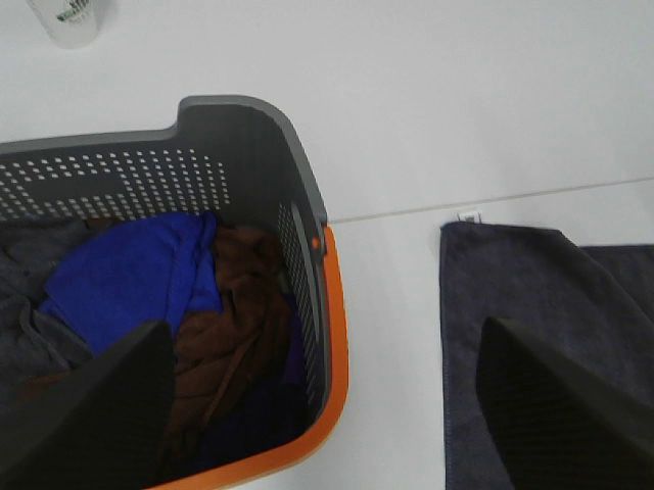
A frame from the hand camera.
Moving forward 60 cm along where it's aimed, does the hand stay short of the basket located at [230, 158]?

no

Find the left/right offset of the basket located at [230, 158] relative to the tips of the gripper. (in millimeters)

75 mm to the left

